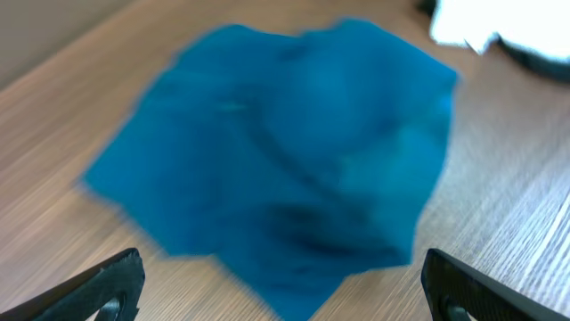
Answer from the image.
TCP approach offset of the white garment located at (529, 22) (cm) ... 25.6
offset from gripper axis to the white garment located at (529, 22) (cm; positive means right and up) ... (25.1, 7.0)
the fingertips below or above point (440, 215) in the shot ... below
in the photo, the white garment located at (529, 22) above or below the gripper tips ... above
